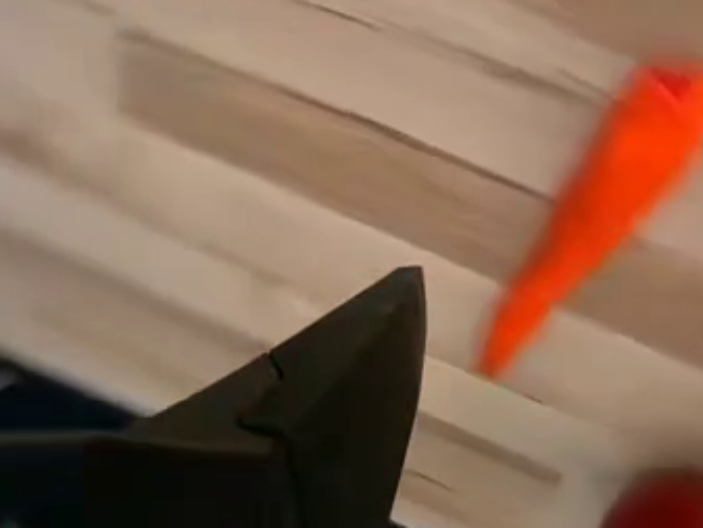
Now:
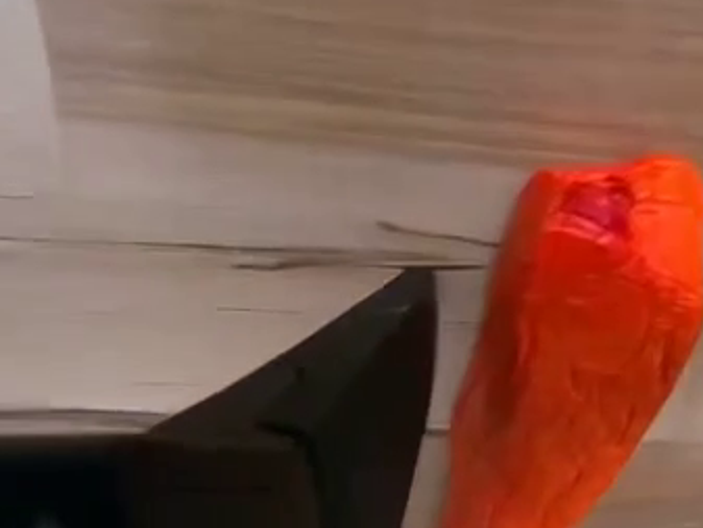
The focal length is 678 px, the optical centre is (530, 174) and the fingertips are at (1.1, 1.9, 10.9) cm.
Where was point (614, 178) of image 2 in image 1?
[682, 78]
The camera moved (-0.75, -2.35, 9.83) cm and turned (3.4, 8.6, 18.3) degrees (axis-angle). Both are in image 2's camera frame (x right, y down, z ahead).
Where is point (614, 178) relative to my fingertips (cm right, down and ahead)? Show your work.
Match in image 1: (682, 78)
Lens distortion: small
With the camera's turn undone = (682, 78) rotated by (-3.4, -8.6, -18.3) degrees = (548, 94)
Shift in y = 94 - 178 = -84 px
Pixels from centre = 94 - 174 = -80 px
Depth = (focal length · move down - pixels from centre · move ahead) / shift = (678 · (-2.35) - (-80) · 9.83) / (-84) = (-1593.3 - (-786.4)) / (-84) = -806.9 / (-84) = 9.6 cm
Right of the camera = (x - centre x) · depth / focal length = (614 - 530) · 9.6 / 678 = 1.2 cm
Down from the camera = (y - centre y) · depth / focal length = (178 - 174) · 9.6 / 678 = 0.1 cm
From the fingertips = (right, down, depth) - fingertips = (1.2, 0.1, 9.6) - (1.1, 1.9, 10.9) = (0.1, -1.8, -1.3) cm
Would the fingertips close on that exact spot? no
